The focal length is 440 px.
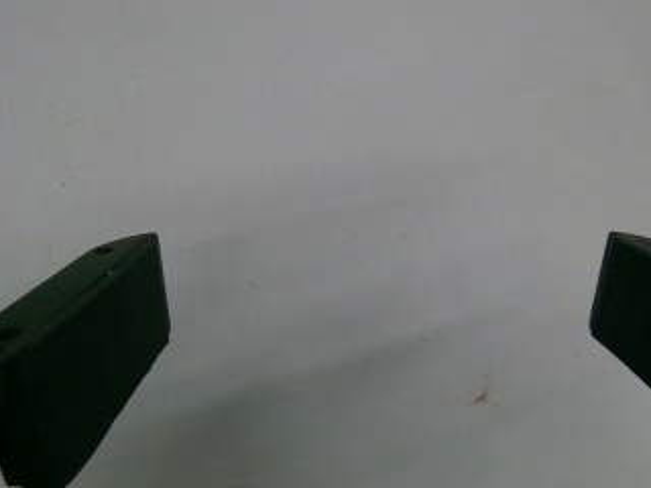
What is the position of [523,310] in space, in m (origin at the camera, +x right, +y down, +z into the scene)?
(0.068, 0.023, 0.148)

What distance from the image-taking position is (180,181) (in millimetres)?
150

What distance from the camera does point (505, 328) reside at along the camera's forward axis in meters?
0.144

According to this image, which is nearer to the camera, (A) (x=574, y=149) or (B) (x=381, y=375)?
(B) (x=381, y=375)

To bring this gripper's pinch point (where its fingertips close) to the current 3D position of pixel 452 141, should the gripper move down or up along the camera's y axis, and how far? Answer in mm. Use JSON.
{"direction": "up", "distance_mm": 43}

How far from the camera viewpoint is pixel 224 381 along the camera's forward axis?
0.127 metres

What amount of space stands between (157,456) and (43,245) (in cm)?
7.1

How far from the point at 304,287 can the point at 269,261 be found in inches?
0.55

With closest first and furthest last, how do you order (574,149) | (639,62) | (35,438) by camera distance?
1. (35,438)
2. (574,149)
3. (639,62)

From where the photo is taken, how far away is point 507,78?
0.631ft

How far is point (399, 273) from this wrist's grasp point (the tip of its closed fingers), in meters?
0.038

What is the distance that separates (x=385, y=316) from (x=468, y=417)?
0.039 meters

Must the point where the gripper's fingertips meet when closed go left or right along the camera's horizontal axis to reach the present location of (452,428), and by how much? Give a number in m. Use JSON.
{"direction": "right", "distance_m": 0.022}

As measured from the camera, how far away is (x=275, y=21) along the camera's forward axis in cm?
18.6

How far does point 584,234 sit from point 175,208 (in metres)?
0.149

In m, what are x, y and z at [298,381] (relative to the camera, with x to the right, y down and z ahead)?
(-0.008, 0.040, 0.129)

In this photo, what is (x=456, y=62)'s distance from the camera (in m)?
0.192

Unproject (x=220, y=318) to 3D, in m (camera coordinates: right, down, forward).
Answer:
(-0.031, 0.022, 0.134)

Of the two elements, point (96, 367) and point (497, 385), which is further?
point (497, 385)

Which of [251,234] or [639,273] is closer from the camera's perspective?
[639,273]

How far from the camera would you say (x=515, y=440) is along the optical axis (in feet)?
0.426

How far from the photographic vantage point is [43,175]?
5.70 inches

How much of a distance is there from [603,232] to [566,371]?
60mm

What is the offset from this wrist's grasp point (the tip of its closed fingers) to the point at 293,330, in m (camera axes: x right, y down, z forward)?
(-0.026, 0.024, 0.024)

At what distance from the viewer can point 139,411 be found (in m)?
0.121

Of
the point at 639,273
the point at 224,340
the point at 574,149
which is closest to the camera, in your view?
the point at 639,273

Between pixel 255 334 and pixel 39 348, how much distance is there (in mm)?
77
